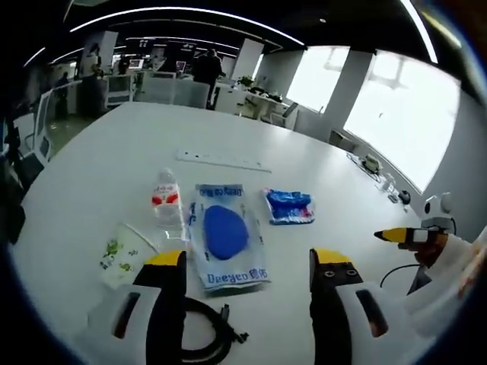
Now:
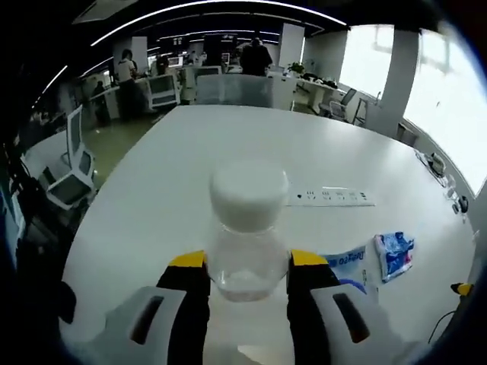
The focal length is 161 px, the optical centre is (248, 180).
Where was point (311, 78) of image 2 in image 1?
[257, 92]
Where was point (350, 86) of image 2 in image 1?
[294, 100]
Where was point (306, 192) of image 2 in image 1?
[202, 154]
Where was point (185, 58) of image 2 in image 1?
[146, 61]
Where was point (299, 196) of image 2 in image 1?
[196, 156]
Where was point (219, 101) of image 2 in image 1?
[161, 101]
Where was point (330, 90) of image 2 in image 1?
[274, 103]
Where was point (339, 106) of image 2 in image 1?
[281, 118]
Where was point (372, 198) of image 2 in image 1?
[269, 168]
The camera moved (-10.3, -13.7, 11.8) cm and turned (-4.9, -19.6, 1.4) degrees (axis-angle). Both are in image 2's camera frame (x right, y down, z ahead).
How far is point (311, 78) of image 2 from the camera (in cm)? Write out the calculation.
Same point in image 1: (257, 92)
Lens distortion: too large to triangulate
Estimated depth ≈ 254.7 cm
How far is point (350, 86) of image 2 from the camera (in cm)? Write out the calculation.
Same point in image 1: (294, 100)
Lens distortion: too large to triangulate
Estimated depth ≈ 271.9 cm
